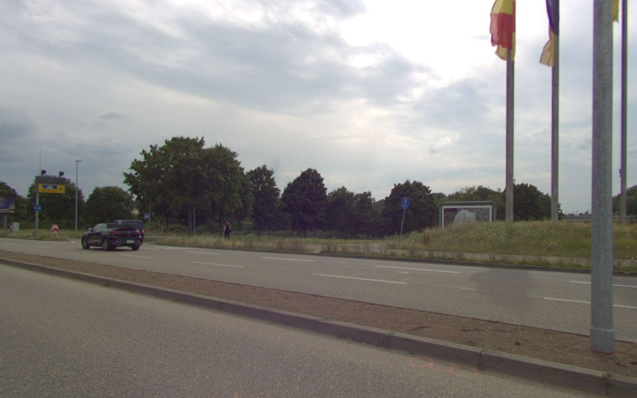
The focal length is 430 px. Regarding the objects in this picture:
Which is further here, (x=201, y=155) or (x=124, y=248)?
(x=201, y=155)

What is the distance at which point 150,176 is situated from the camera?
48.6 m

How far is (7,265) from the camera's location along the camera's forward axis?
13836 mm

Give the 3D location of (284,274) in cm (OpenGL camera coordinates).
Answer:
(-101, -215, -1238)

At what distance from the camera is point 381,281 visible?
434 inches

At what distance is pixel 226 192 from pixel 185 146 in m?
7.53

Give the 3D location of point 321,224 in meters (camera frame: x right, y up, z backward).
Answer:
(0.45, -4.66, -79.27)

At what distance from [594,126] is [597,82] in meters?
0.41

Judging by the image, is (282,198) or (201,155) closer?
(201,155)

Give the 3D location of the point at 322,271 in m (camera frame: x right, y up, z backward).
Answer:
(0.10, -2.29, -13.74)

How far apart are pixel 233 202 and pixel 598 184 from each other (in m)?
51.0

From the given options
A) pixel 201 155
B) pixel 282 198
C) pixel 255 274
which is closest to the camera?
pixel 255 274

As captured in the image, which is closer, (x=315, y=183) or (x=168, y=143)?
(x=168, y=143)

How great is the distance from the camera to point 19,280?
1079cm

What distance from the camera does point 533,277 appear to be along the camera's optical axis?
12.5 metres

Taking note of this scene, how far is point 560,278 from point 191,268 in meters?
11.4

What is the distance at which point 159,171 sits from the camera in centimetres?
5037

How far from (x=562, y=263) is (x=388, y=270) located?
600 cm

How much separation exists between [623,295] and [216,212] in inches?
2170

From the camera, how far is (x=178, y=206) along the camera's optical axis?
48532 mm

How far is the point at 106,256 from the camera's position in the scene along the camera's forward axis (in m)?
20.4

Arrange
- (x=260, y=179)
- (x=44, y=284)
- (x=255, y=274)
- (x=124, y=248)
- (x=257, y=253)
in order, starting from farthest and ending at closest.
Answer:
(x=260, y=179) > (x=257, y=253) > (x=124, y=248) > (x=255, y=274) > (x=44, y=284)

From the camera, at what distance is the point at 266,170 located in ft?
243
